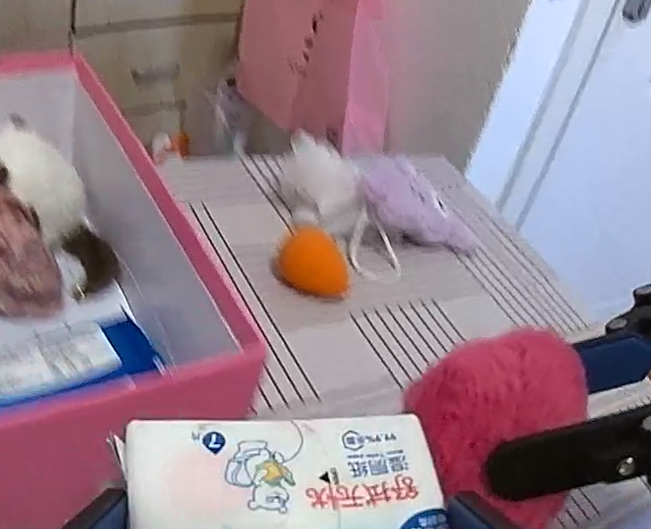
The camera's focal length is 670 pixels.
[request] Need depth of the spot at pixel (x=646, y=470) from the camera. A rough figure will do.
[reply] Approx. 15 cm
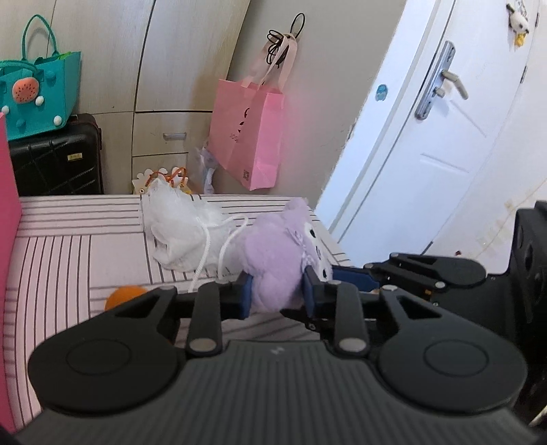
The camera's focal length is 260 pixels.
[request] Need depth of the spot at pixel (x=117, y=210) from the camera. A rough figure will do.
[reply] Approx. 23 cm
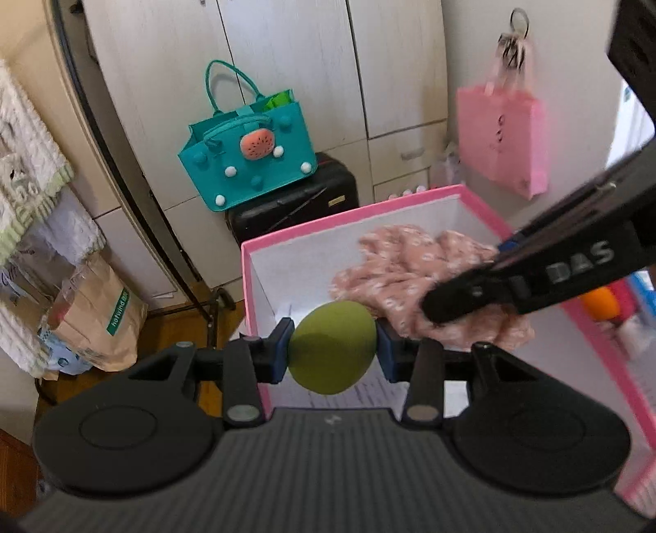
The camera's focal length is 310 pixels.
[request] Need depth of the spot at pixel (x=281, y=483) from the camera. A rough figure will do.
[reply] Approx. 4 cm
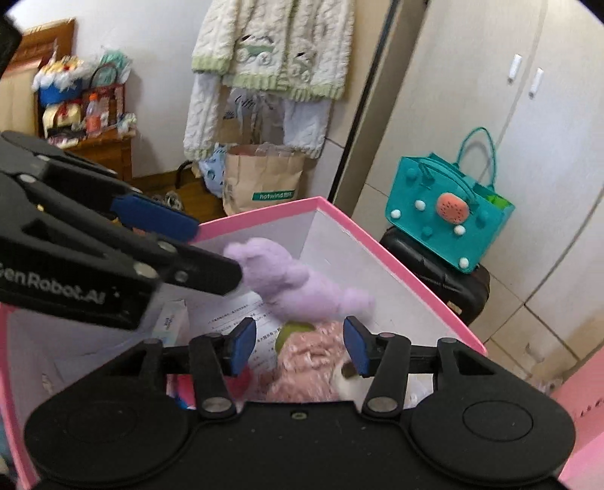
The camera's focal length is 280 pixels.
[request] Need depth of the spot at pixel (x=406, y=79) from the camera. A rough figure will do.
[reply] Approx. 71 cm
